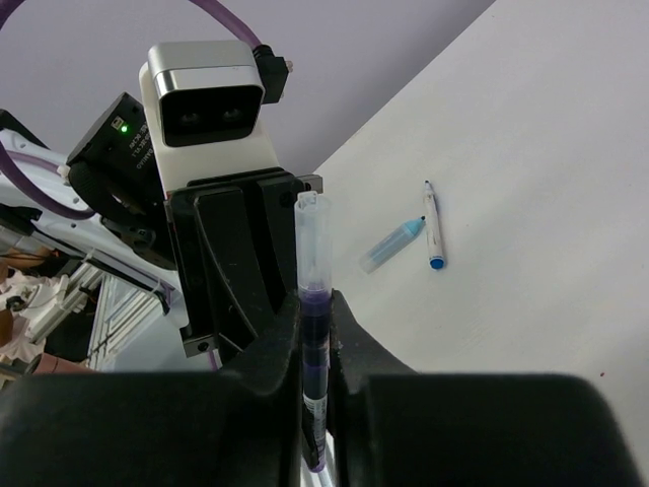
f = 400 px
- How far off is the spot at x=69, y=62 from whoever took this picture?
- 0.587 m
- Give an estimate of the distance between the spot at x=554, y=182 and the spot at x=69, y=62.
- 0.680 m
- Which of these is closer to the viewer: the spot at x=554, y=182 or the spot at x=484, y=46?
- the spot at x=554, y=182
- Figure out the depth difference between the spot at x=388, y=261 and the closer spot at x=367, y=350
- 0.415 m
- Give an estimate of the distance between the spot at x=102, y=333 and the spot at x=104, y=261.
- 0.346 m
